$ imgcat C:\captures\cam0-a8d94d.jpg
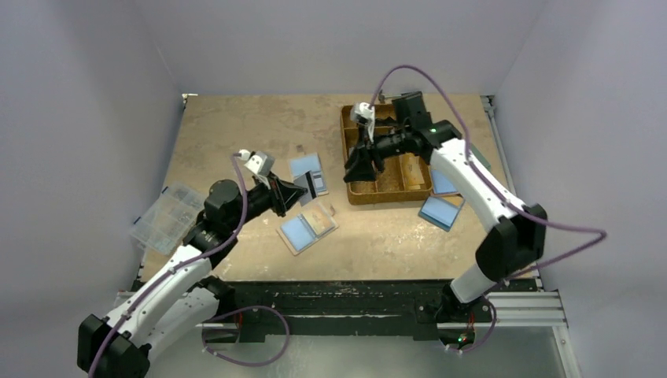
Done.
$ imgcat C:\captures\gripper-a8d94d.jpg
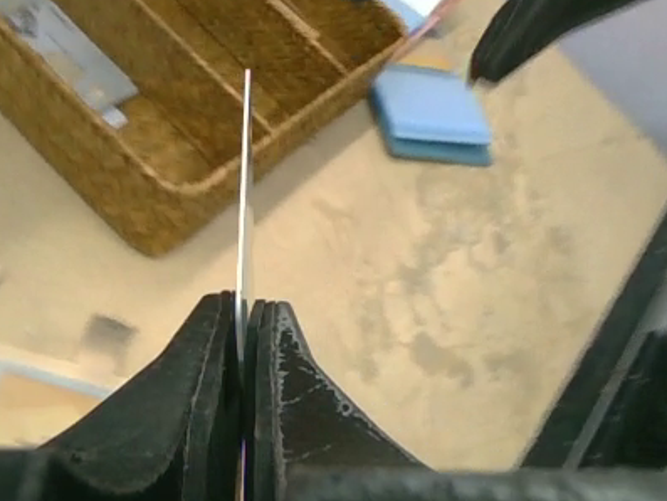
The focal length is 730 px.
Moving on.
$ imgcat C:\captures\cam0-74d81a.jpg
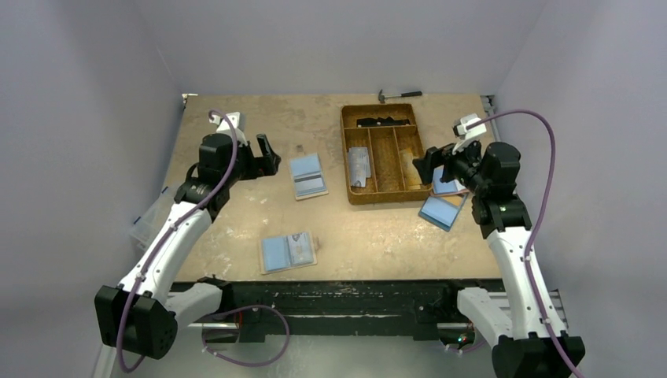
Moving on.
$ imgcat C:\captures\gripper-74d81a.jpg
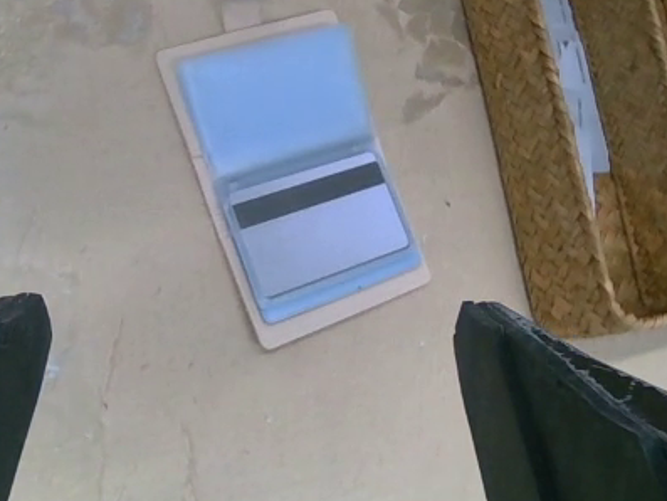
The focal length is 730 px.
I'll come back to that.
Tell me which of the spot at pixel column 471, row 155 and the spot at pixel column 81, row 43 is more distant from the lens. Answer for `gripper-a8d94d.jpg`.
The spot at pixel column 471, row 155.
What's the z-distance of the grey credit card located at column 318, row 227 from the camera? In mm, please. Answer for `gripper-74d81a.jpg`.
371 millimeters.
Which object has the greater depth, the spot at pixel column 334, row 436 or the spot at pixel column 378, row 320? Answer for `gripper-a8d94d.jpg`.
The spot at pixel column 378, row 320.
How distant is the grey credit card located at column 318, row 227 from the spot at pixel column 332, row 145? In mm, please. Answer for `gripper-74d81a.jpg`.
46 millimeters.
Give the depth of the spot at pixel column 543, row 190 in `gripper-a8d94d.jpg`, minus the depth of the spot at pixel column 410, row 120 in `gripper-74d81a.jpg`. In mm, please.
193 millimeters.
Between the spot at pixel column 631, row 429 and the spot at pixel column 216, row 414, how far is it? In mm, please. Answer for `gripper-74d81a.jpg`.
286 millimeters.
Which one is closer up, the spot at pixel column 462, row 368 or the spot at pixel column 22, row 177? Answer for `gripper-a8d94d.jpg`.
The spot at pixel column 22, row 177.
